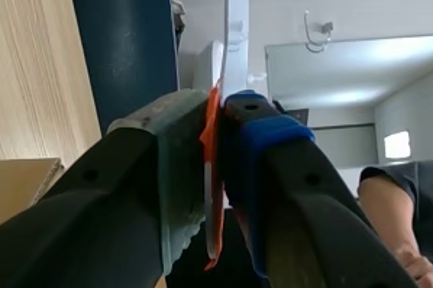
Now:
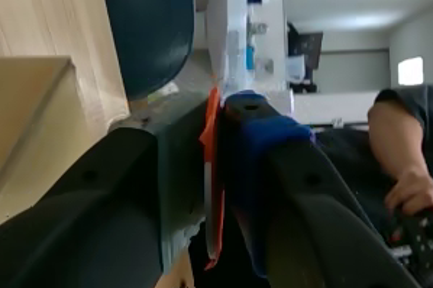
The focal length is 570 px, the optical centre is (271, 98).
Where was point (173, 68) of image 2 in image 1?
hidden
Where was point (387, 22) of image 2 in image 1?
[371, 97]
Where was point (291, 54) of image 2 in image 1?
hidden
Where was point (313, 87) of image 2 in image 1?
hidden
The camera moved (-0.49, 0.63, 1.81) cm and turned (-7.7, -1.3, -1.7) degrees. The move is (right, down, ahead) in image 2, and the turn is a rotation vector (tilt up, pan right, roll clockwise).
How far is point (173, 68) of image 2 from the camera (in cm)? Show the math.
In image 1: hidden, so can't triangulate
Depth ≈ 65.9 cm
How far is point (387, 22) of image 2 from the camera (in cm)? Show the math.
In image 1: (371, 97)
Lens distortion: small
With the camera's turn undone = (371, 97) rotated by (7.7, 1.3, 1.7) degrees = (387, 23)
Parallax in y = 23 − 22 = 1 px, too small to triangulate
Depth ≈ 343.1 cm
